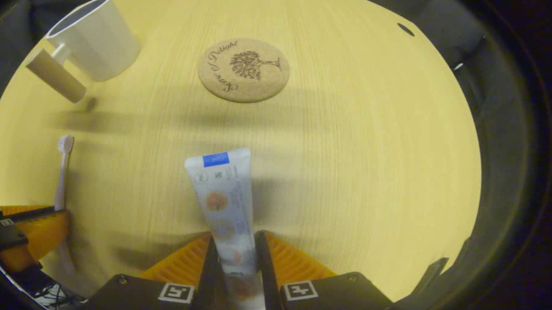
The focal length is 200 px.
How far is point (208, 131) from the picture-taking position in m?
0.162

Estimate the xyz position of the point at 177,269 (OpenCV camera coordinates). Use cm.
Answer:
(-5.2, 7.6, 8.3)

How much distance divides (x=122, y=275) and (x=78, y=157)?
0.522 ft

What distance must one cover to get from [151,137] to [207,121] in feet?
0.181

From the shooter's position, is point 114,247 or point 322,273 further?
point 114,247

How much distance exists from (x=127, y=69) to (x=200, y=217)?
20.3cm

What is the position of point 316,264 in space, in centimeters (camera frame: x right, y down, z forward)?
(2.9, 7.6, 10.2)

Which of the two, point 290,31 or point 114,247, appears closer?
point 114,247

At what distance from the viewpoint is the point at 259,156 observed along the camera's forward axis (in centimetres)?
16.7

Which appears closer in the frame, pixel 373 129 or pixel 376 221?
pixel 376 221

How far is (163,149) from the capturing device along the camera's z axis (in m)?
0.149

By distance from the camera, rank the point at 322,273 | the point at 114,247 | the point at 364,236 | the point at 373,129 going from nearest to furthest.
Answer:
the point at 322,273 < the point at 114,247 < the point at 364,236 < the point at 373,129

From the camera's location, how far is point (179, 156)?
15.1 cm

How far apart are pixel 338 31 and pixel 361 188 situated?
25.6 centimetres

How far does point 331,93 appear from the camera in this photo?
0.200 m

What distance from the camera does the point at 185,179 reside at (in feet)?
0.487

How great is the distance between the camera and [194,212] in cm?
14.5

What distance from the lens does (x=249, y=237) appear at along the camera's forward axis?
0.124 metres

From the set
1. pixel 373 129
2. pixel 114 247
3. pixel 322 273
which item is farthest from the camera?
pixel 373 129

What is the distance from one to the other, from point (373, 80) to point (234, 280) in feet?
0.967

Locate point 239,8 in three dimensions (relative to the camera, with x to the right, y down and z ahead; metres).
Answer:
(-0.038, -0.249, 0.210)

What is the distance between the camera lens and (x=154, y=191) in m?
0.139

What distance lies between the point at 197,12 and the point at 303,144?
26.2cm
